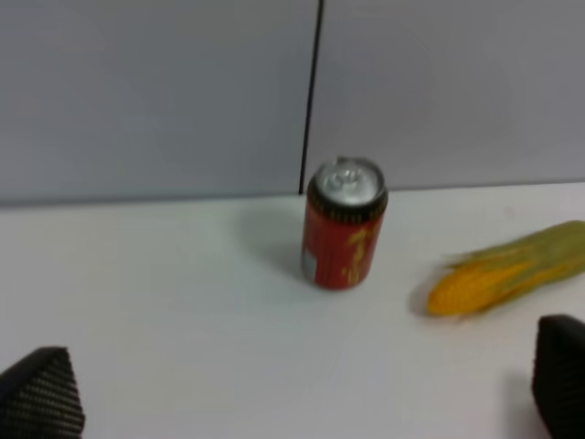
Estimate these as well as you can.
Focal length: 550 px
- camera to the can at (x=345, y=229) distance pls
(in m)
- 0.404 m
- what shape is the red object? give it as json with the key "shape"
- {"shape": "cylinder"}
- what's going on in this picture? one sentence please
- a red can with a silver top stands on a white surface near a grey wall, with a long yellow and green object to its right and dark gripper fingers at the lower edges.
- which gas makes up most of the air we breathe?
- nitrogen
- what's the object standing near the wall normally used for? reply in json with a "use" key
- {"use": "holding a drink"}
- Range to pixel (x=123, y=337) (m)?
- 0.401 m
